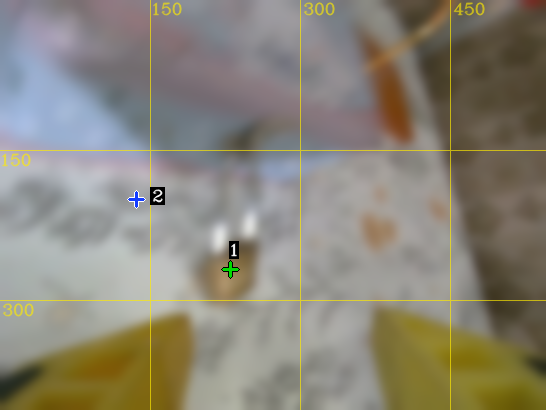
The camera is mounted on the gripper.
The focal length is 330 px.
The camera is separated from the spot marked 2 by 15.2 cm.
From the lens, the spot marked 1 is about 15.5 cm away.
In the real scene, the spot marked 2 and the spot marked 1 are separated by 5.4 cm, point to point.
